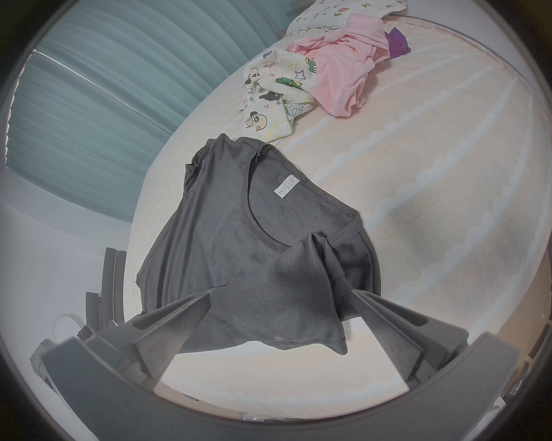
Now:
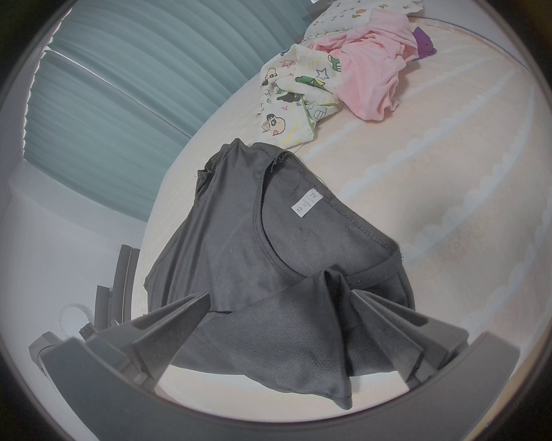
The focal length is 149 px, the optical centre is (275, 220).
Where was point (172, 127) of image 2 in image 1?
[153, 123]
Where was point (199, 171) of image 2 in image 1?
[187, 165]
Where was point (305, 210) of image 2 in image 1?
[285, 192]
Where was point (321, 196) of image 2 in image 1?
[298, 180]
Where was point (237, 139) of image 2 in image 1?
[223, 135]
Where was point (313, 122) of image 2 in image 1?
[291, 119]
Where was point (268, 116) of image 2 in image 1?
[251, 113]
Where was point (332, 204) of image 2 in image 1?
[307, 186]
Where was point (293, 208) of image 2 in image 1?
[275, 191]
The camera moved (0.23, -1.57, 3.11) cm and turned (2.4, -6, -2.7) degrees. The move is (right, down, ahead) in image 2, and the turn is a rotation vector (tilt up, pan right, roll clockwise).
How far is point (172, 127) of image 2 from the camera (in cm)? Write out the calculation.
In image 1: (153, 123)
Lens distortion: too large to triangulate
Estimated depth ~ 116.3 cm
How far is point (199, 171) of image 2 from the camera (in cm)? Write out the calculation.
In image 1: (187, 165)
Lens distortion: too large to triangulate
Estimated depth ~ 31.5 cm
